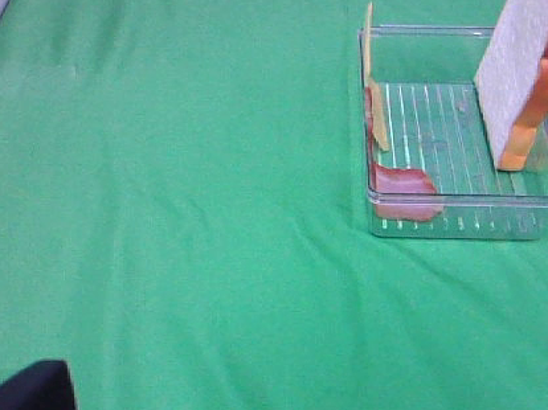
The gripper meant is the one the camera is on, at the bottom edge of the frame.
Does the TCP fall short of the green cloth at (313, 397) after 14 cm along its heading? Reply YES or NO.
YES

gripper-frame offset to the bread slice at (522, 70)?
right: 15.3 cm, then up: 1.3 cm, then forward: 36.8 cm

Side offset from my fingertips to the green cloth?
right: 0.4 cm

